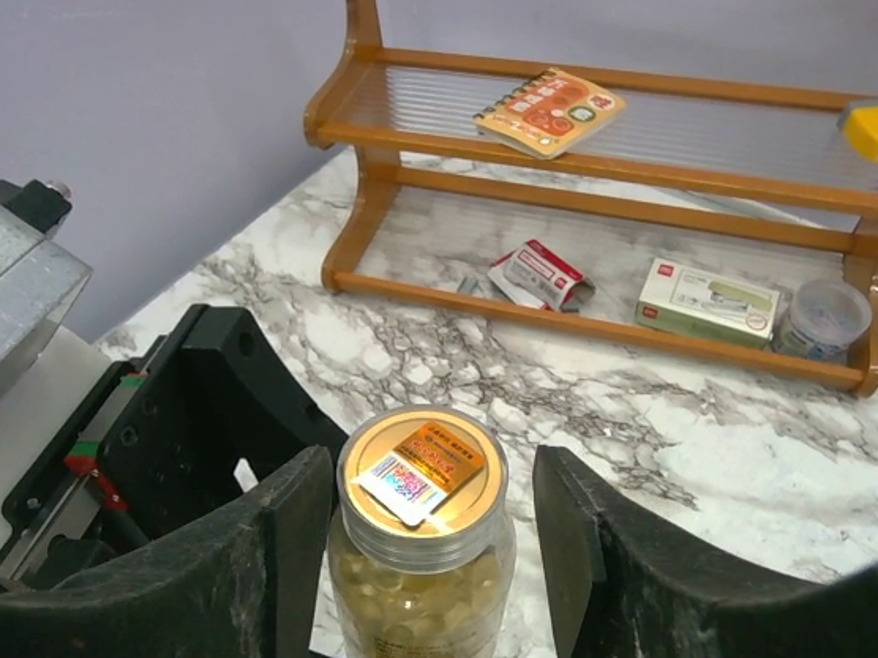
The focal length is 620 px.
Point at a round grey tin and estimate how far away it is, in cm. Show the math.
Location: (821, 317)
Edges: (806, 357), (845, 283)
Apparent span = sqrt((845 - 806)^2 + (357 - 283)^2) = 84 px
Physical span: about 7.1 cm
Distance = focal length * physical span / apparent span = 620 * 7.1 / 84 = 52.4 cm
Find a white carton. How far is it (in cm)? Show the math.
Location: (709, 300)
Edges: (641, 288), (773, 326)
Apparent span = sqrt((773 - 641)^2 + (326 - 288)^2) = 137 px
Physical span: about 11.2 cm
Distance = focal length * physical span / apparent span = 620 * 11.2 / 137 = 50.7 cm
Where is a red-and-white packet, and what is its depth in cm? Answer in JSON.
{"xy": [534, 273], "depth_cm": 56.8}
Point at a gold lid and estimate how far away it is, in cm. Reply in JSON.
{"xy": [423, 469], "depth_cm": 14.2}
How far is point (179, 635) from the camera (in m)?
0.066
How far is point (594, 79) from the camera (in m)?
0.531
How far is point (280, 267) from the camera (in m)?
0.651
